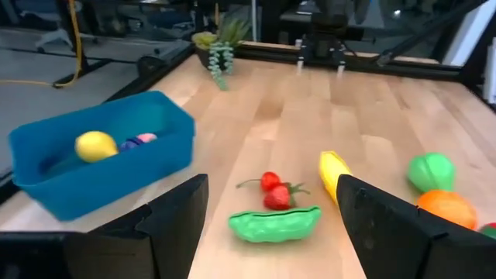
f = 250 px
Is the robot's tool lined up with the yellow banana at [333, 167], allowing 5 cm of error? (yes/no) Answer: No
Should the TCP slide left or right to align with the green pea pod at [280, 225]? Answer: Right
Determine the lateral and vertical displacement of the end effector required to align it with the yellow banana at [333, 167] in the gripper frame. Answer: Right by 9.0 cm, down by 7.7 cm
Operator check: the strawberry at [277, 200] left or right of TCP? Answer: Right
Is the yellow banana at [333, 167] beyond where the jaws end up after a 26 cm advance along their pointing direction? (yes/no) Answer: No
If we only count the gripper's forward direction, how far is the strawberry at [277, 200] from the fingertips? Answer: 14.1 cm
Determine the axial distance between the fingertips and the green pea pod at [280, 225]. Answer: 10.4 cm
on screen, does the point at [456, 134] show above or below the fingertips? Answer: Above
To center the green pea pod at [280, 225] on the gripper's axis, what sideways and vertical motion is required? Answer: Right by 1.8 cm, down by 10.4 cm
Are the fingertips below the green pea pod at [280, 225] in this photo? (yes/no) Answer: No
